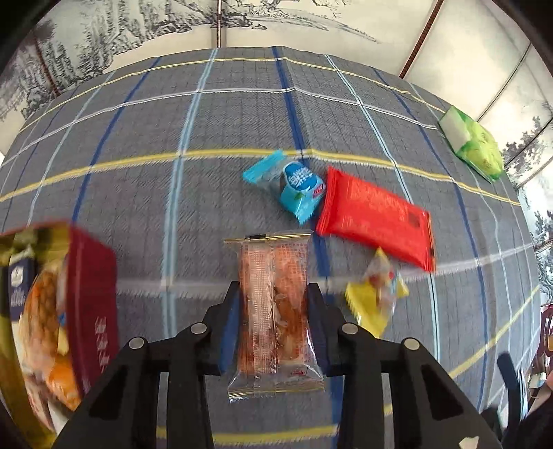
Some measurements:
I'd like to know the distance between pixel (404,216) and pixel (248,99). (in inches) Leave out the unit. 7.7
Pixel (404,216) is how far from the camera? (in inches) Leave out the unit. 6.0
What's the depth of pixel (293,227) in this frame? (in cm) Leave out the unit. 14.9
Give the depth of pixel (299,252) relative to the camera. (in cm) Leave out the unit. 12.0
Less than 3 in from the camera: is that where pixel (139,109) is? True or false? false
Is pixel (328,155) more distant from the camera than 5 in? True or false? true
